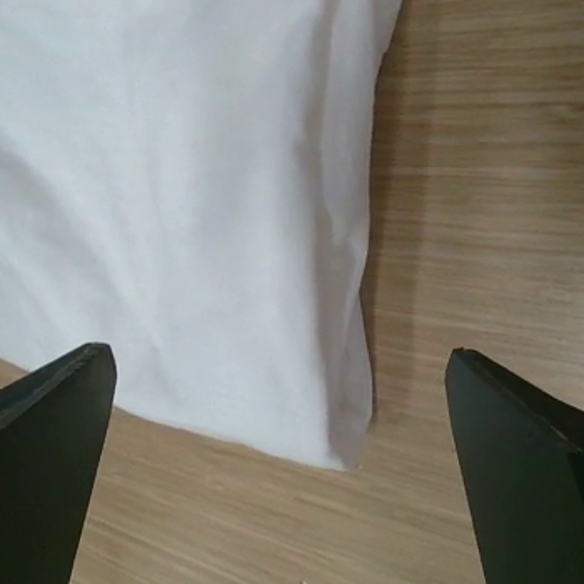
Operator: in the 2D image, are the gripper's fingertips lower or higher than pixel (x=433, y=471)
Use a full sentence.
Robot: In the 2D image, the gripper's fingertips appear higher than pixel (x=433, y=471).
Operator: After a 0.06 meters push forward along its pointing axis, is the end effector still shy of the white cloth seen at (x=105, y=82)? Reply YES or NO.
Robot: YES
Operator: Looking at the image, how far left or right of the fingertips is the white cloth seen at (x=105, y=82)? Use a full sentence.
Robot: The lateral move that lines the hand up with the white cloth seen at (x=105, y=82) is 0.068 meters left.
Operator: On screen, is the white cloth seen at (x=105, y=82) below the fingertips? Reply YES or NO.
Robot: NO.
